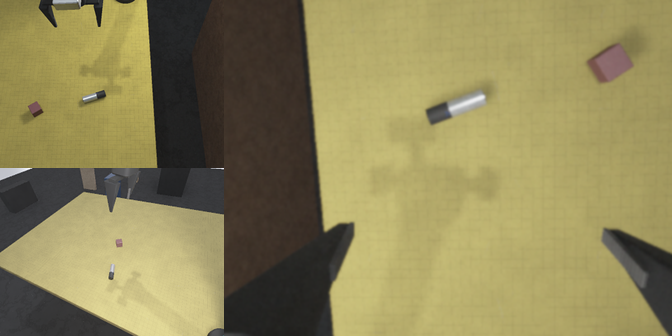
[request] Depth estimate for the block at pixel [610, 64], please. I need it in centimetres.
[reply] The camera is separated from the block at pixel [610, 64] by 39.6 cm.
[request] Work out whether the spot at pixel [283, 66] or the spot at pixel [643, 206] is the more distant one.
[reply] Of the spot at pixel [283, 66] and the spot at pixel [643, 206], the one sitting further away is the spot at pixel [283, 66].
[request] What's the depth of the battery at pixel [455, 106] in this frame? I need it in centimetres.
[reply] The photo places the battery at pixel [455, 106] at a depth of 42.2 cm.
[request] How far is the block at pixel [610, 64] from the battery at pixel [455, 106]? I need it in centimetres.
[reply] The distance from the block at pixel [610, 64] to the battery at pixel [455, 106] is 17.3 cm.
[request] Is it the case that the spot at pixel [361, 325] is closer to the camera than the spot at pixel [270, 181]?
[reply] Yes.
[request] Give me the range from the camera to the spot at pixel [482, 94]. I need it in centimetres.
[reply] The spot at pixel [482, 94] is at a depth of 41.9 cm.
